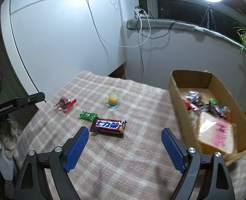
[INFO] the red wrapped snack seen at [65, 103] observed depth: 26 centimeters
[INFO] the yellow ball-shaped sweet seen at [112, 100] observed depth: 26 centimeters
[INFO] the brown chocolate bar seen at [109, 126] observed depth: 20 centimeters
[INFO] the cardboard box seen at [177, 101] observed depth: 20 centimeters
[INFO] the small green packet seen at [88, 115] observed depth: 25 centimeters
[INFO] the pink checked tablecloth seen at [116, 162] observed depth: 17 centimeters
